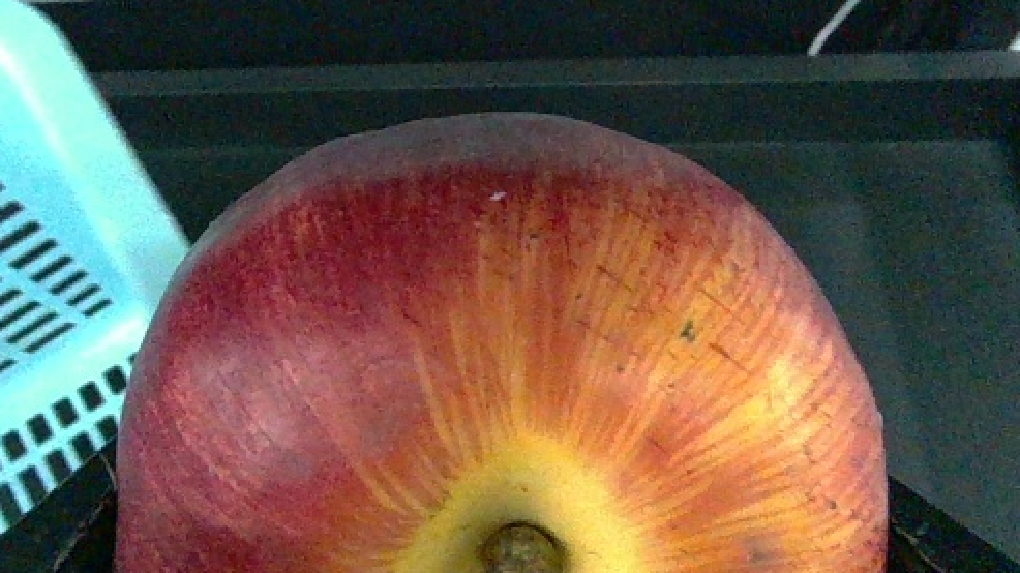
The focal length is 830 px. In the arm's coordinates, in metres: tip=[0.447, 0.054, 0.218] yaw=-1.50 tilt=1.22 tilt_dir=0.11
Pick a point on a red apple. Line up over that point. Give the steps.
Red apple: at (501, 441)
Spot straight below the gripper: (472, 447)
Gap right in the picture ~ 0.003 m
Gap up in the picture ~ -0.017 m
Picture right, in the arm's axes = (cos(yaw), sin(yaw)) = (cos(-1.50), sin(-1.50)) = (0.071, -0.997)
Picture up, in the arm's axes = (-sin(yaw), cos(yaw)) = (0.997, 0.071)
Move = gap right * picture right + gap up * picture up = 0.003 * (0.071, -0.997) + (-0.017) * (0.997, 0.071) = (-0.017, -0.004) m
Goal = tip + move = (0.447, 0.054) + (-0.017, -0.004) = (0.430, 0.050) m
Distance to move = sqrt((-0.017)**2 + (-0.004)**2) = 0.017 m
Lined up before the move (within 0.02 m)? 0.017 < 0.02, so yes
